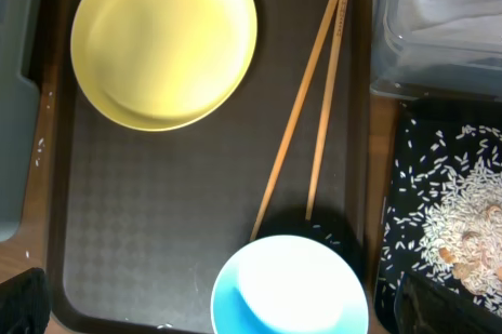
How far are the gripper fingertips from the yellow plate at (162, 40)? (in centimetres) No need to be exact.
31
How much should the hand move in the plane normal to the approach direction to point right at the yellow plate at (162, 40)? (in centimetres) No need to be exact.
6 to the left / 5 up
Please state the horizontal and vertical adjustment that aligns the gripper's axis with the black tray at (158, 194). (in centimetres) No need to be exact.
6 to the left / 9 down
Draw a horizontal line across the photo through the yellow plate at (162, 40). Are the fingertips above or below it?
below
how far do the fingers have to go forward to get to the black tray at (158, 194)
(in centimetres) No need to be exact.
23
